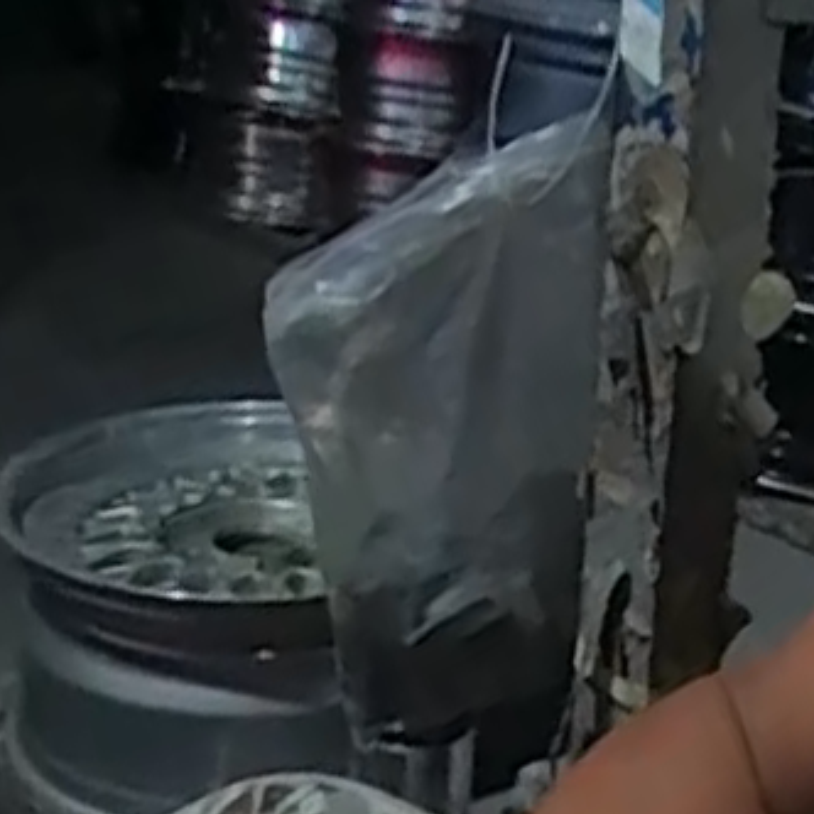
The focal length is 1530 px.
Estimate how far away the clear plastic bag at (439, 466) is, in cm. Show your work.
Opposite edges: (452, 162), (423, 741)
True size ≈ 27.3 cm
Size in the image = √((452 - 423)² + (741 - 162)²) = 580 px
Depth = focal length × true size / size in the image = 1530 × 27.3 / 580 = 72.0 cm
